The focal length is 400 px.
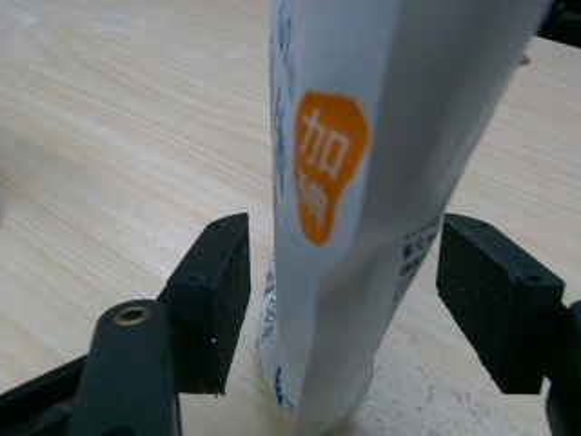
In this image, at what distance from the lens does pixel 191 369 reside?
0.072 meters

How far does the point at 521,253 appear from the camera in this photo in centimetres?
7.7

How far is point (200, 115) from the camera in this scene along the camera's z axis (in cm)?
24.8

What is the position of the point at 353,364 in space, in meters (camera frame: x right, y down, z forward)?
(0.011, 0.027, 0.071)

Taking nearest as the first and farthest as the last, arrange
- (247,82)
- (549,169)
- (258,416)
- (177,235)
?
1. (258,416)
2. (177,235)
3. (549,169)
4. (247,82)

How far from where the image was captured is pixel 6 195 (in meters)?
0.190

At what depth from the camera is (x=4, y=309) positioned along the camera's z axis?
15.0cm

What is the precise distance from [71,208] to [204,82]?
0.132 meters

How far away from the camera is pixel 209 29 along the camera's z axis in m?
0.341

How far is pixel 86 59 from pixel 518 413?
1.072 ft

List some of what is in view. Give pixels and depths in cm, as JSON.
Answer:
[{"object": "pouch", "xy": [364, 182], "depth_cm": 3.9}]

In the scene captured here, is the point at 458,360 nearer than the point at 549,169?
Yes

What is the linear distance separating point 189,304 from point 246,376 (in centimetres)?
7.9

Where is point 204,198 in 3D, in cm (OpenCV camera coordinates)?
(-4.2, -0.9, 19.7)

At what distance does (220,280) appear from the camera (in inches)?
2.88

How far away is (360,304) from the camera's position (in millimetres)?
54

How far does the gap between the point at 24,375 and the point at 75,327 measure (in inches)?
0.78

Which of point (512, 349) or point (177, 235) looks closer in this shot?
point (512, 349)
